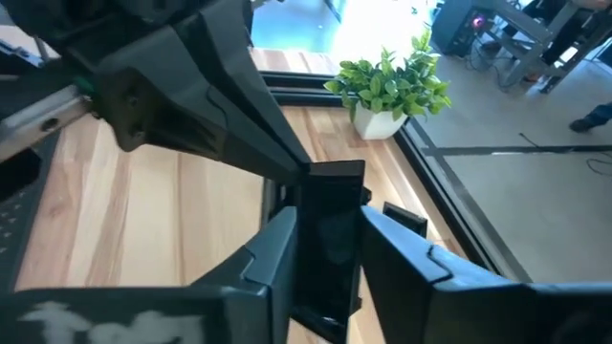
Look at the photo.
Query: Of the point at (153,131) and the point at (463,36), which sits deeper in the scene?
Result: the point at (463,36)
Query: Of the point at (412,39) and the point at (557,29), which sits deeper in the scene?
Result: the point at (557,29)
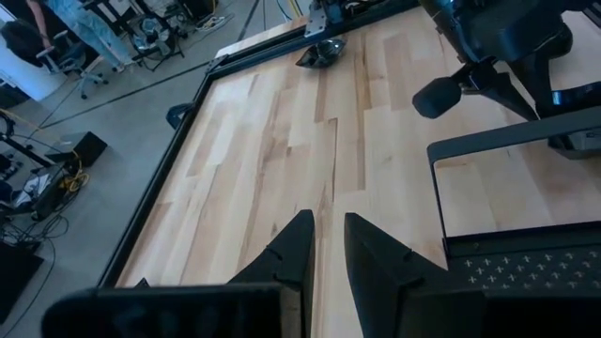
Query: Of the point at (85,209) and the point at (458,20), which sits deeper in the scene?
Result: the point at (85,209)
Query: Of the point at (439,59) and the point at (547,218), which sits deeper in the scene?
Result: the point at (439,59)
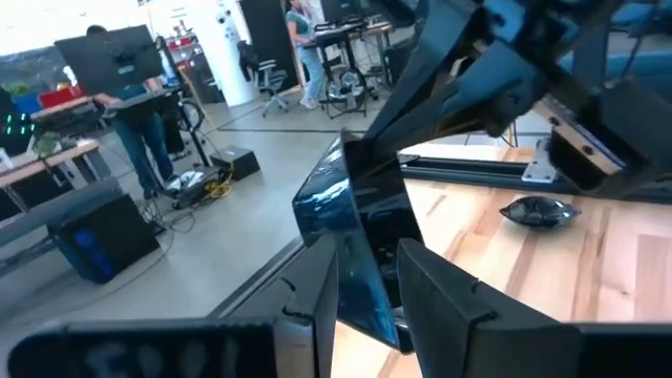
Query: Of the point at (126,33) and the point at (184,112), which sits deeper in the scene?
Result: the point at (184,112)
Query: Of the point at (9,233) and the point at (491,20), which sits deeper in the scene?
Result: the point at (9,233)
